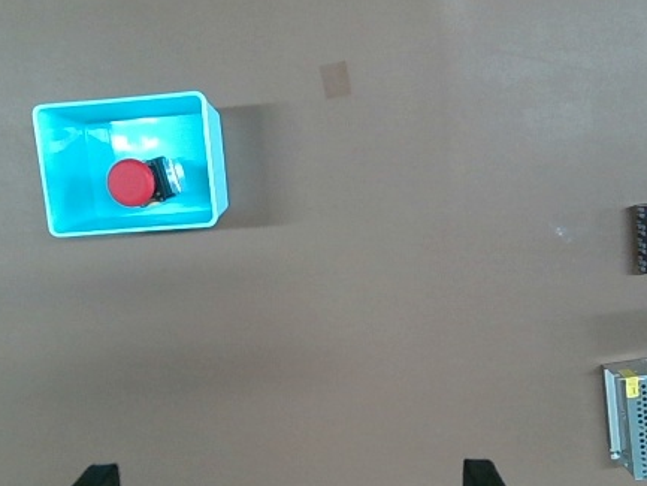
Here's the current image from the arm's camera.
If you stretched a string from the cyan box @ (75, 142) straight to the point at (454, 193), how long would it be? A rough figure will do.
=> ~35 cm
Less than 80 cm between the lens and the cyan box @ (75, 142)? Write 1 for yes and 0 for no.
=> 1
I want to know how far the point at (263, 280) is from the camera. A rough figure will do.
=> ~55 cm
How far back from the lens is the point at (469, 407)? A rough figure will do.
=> ~55 cm
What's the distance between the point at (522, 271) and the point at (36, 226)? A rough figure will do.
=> ~46 cm
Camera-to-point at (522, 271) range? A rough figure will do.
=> ~53 cm
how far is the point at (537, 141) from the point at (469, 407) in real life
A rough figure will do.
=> ~26 cm
